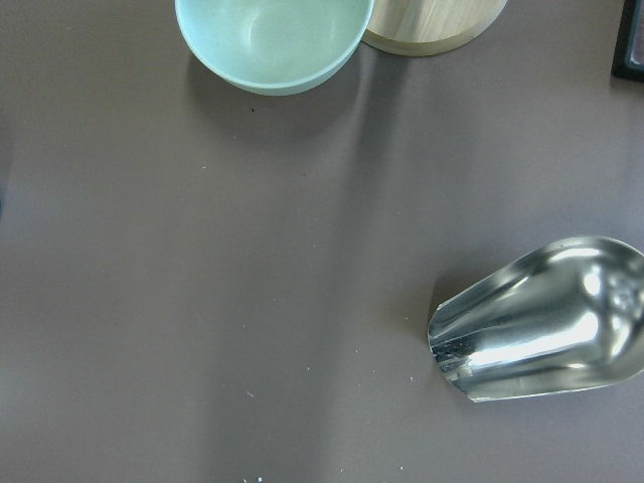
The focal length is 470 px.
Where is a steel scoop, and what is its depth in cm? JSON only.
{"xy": [550, 324], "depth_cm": 31.3}
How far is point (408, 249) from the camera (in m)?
0.348
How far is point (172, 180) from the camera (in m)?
0.363
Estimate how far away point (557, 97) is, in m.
0.351
